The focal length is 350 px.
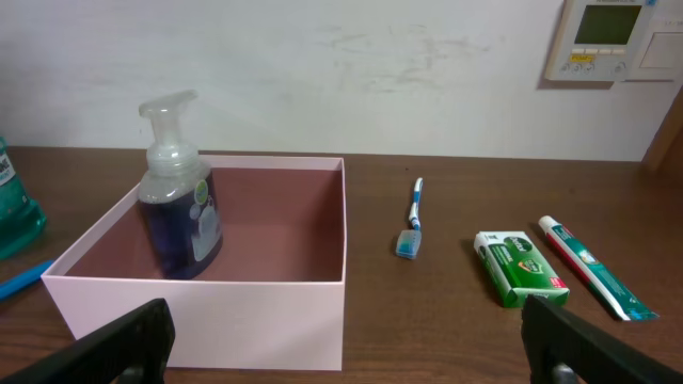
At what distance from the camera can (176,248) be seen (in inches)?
12.53

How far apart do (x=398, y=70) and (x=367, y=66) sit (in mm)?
51

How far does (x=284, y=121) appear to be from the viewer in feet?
1.982

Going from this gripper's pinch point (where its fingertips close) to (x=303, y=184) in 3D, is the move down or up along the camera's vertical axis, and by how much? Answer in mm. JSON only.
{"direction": "up", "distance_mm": 43}

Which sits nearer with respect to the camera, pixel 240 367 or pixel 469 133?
pixel 240 367

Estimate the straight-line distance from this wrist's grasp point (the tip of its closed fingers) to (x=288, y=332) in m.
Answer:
0.152

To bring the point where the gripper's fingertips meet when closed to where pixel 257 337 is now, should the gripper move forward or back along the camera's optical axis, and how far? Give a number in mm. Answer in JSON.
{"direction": "forward", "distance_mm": 139}

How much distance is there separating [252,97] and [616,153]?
65.9 cm

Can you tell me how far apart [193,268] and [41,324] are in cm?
12.6

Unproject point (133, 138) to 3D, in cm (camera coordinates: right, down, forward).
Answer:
(-37.1, -9.6, 62.4)

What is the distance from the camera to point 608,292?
1.052 feet

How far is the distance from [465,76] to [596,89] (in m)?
0.220

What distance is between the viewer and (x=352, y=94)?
0.580 metres

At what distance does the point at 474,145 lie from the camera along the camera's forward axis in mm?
622

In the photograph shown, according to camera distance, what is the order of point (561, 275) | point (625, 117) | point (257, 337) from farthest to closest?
1. point (625, 117)
2. point (561, 275)
3. point (257, 337)

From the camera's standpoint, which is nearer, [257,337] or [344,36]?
[257,337]

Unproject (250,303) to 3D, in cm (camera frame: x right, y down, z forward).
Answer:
(-5.5, 7.1, 21.6)

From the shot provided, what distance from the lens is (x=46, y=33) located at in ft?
1.763

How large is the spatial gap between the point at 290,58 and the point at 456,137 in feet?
1.031

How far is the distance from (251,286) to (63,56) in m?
0.590

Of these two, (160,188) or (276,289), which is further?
(160,188)

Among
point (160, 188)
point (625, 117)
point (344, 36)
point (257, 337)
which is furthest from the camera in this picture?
point (625, 117)

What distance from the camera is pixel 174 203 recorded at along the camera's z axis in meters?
0.297

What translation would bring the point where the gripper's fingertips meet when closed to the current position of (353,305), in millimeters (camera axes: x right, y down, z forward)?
(14, 70, 222)

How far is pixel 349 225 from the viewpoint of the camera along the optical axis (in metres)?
0.430

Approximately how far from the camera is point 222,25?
1.736ft

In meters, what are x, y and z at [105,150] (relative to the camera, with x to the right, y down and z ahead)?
(-0.419, -0.072, 0.617)
